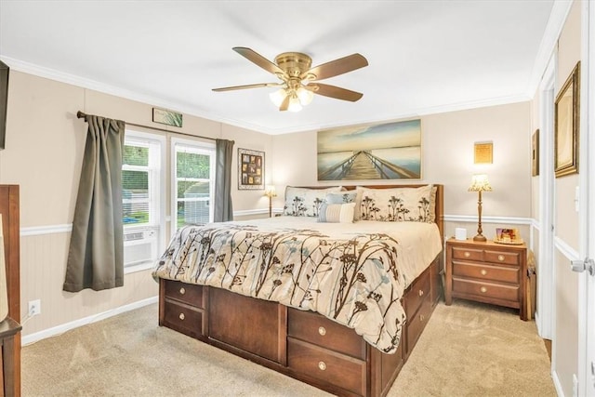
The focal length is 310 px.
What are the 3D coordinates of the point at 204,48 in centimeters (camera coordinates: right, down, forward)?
(-73, -118, 243)

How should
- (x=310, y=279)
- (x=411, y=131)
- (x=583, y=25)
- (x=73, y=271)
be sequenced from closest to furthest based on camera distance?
(x=583, y=25) < (x=310, y=279) < (x=73, y=271) < (x=411, y=131)

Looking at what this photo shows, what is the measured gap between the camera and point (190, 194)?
416 cm

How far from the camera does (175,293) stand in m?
2.83

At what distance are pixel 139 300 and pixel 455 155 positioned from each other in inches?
166

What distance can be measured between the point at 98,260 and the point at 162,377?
1498 mm

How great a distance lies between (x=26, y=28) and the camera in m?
2.13

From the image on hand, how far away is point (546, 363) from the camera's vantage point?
89.0 inches

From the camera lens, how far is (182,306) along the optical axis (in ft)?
9.11

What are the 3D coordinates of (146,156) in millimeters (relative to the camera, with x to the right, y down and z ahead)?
(-1809, -501, 3682)

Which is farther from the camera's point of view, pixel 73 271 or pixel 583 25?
pixel 73 271

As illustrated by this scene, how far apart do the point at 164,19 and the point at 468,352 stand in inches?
130

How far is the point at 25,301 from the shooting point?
2672 millimetres

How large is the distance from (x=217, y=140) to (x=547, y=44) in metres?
3.67

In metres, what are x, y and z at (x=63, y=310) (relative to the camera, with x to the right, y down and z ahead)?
(-2.21, 1.06, 2.91)

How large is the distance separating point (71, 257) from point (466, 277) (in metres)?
4.06

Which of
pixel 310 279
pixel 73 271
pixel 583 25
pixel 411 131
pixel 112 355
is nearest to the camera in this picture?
pixel 583 25

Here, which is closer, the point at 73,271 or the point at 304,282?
the point at 304,282

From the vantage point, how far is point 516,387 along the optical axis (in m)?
1.99

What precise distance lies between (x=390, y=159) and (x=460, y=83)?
1369mm

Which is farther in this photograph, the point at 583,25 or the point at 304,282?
the point at 304,282

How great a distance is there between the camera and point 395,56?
2.56 meters

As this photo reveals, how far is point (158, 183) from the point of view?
3.74m
